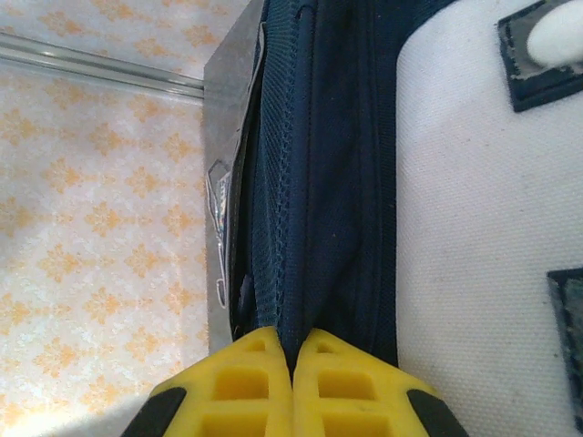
1. How far away does pixel (x=72, y=78) sit from the point where this was shot? Give it in cm. Answer in JSON.
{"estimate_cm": 59.9}
2. Give me the range from the camera to pixel (x=58, y=156). Give it in cm. Answer in JSON.
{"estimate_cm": 57.6}
3. Estimate the extra distance from the camera to pixel (x=61, y=250) compared with pixel (x=408, y=320). Give it in cm. Answer in JSON.
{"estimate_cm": 46.2}
4. Between pixel (x=293, y=286) and pixel (x=47, y=189), which is nearer the lens? Answer in JSON.
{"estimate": "pixel (x=293, y=286)"}
5. Checking: how far is pixel (x=86, y=279) from my camera right now? Give it in cm. Answer in JSON.
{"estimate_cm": 57.8}
